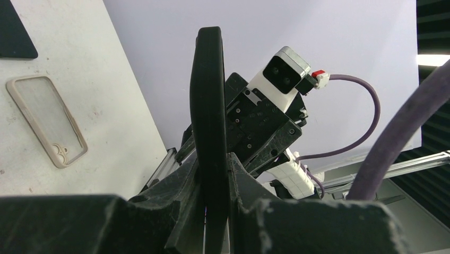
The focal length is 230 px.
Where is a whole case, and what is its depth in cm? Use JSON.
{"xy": [46, 120], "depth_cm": 36.9}
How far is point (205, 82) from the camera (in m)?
0.083
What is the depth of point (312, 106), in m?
0.820
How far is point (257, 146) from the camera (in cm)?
27.2
